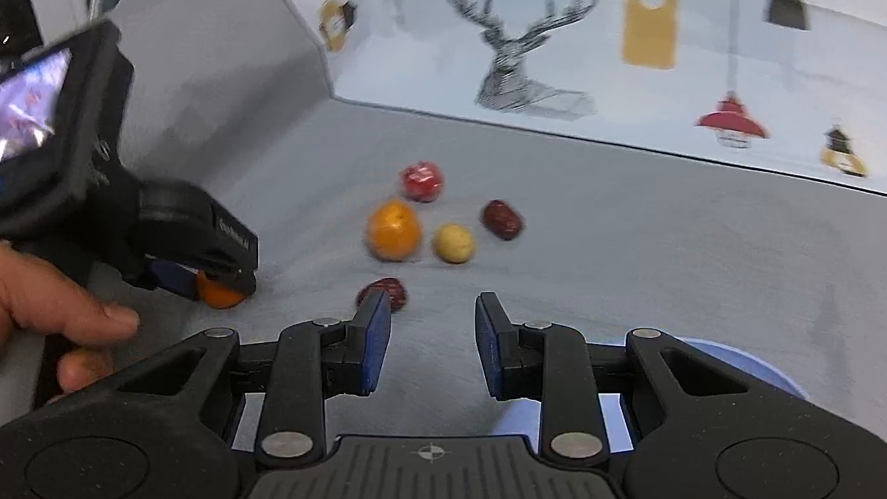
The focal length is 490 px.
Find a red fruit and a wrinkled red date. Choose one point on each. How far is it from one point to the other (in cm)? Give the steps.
Red fruit: pixel (421, 181), depth ~ 38.1 cm
Wrinkled red date: pixel (501, 219), depth ~ 35.2 cm
Difference across the image ~ 6.5 cm
Depth difference = 38.1 - 35.2 = 2.9 cm
Straight-line distance = sqrt(difference across the image**2 + depth difference**2) = sqrt(6.5**2 + 2.9**2) = 7.1 cm
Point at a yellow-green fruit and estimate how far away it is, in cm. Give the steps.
Position in the image: (454, 243)
Edge pixels: (432, 243), (474, 243)
Size in pixels = 474 - 432 = 42 px
Real size ~ 2.9 cm
Depth = focal length * real size / size in pixels = 490 * 2.9 / 42 = 33.8 cm
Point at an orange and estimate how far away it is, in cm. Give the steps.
Position in the image: (395, 232)
Edge pixels: (372, 253), (413, 211)
Size in pixels = sqrt((413 - 372)**2 + (253 - 211)**2) = 59 px
Real size ~ 4.0 cm
Depth = focal length * real size / size in pixels = 490 * 4.0 / 59 = 33.2 cm
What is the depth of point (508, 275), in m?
0.33
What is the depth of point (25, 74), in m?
0.15
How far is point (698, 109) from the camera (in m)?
0.46
